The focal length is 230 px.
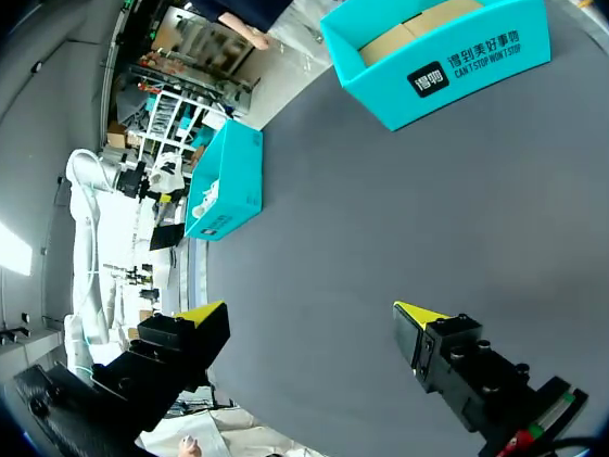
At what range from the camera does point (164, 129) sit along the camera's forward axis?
10.203ft

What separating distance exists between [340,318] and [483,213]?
11.57 inches

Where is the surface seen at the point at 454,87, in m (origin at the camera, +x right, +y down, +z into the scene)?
(0.226, -0.213, 0.240)

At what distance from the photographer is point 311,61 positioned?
2120 millimetres

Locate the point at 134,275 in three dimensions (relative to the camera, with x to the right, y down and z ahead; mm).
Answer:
(-1330, 371, 1388)

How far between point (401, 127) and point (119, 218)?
15.116ft

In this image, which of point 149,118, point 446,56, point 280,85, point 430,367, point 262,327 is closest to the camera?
point 430,367

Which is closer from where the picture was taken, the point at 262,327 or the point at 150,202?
the point at 262,327

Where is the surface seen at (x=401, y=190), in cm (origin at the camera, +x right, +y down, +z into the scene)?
(15.4, -6.0, 33.7)

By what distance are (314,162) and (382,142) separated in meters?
0.18

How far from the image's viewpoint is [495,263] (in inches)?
8.38

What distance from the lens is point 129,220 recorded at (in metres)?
3.34

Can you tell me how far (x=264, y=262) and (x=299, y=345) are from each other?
0.24 meters

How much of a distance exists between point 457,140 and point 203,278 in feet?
3.50

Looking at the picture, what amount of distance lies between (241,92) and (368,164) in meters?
3.50

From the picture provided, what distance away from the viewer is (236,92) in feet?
9.74

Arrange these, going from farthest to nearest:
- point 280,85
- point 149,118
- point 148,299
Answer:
point 148,299, point 149,118, point 280,85

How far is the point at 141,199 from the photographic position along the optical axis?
561 millimetres

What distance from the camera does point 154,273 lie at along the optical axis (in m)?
1.77

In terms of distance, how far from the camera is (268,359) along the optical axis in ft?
1.74

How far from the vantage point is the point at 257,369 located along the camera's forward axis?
0.56 metres

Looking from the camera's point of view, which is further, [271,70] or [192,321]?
[271,70]

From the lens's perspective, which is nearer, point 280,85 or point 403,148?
point 403,148
